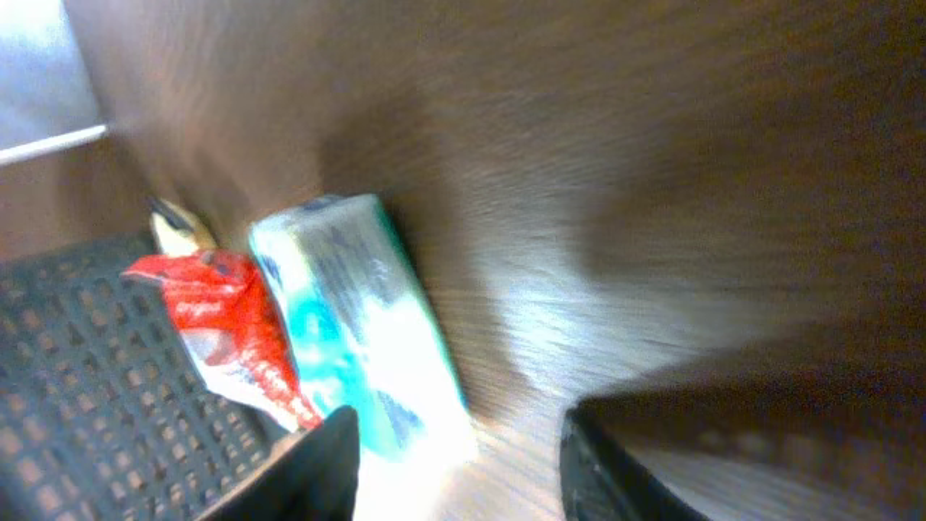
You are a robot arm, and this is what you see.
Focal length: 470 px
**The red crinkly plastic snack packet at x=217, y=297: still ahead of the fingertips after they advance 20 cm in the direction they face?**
No

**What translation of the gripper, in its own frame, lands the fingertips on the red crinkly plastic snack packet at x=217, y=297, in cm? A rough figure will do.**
14 cm to the left / 6 cm down / 17 cm forward

